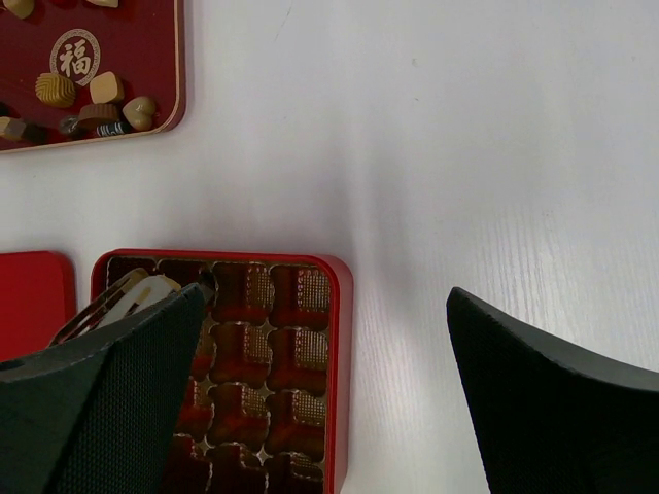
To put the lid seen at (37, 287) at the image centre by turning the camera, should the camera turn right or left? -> Left.
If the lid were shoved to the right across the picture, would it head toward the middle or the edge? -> The middle.
